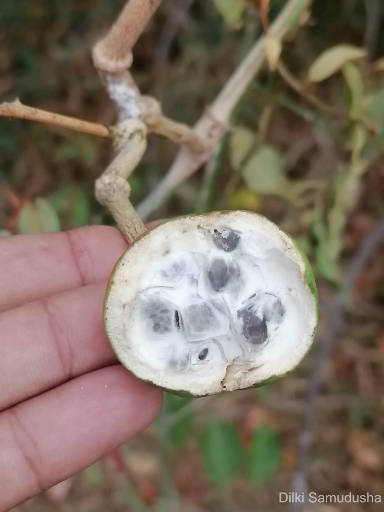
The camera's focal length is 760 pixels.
| the branch node seen at x=109, y=61 z-depth | 16 centimeters |
| the halved fruit camera range | 16 centimeters |
| relative depth the surface at x=261, y=154 wrt the seed cavity seen at x=253, y=326 | 3 centimeters |
| the surface at x=15, y=405 camera range | 17 centimeters |
